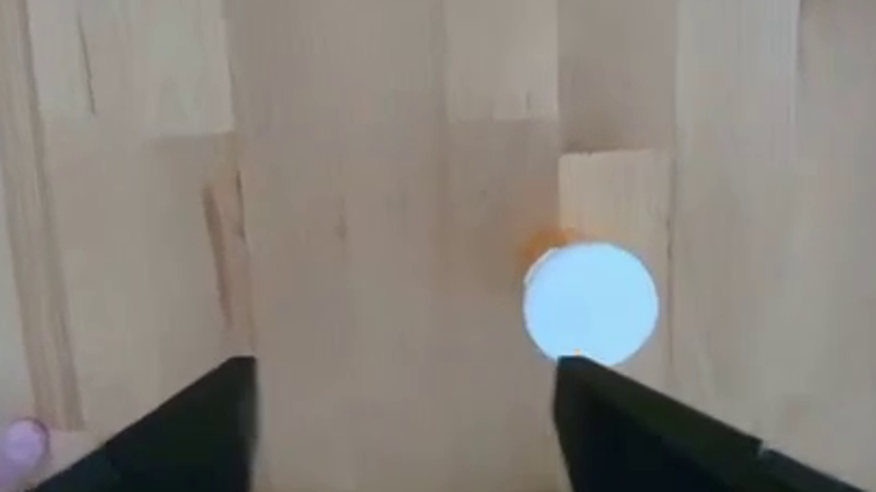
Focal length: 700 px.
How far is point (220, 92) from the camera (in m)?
0.314
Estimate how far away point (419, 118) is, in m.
0.303
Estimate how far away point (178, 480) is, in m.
0.068
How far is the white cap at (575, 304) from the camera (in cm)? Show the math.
Actual size ≈ 4.4 cm
Edges: (525, 304), (658, 304)
Size in the image = 658 − 525 = 133 px
Depth = focal length × actual size / size in the image = 700 × 4.4 / 133 = 23.2 cm
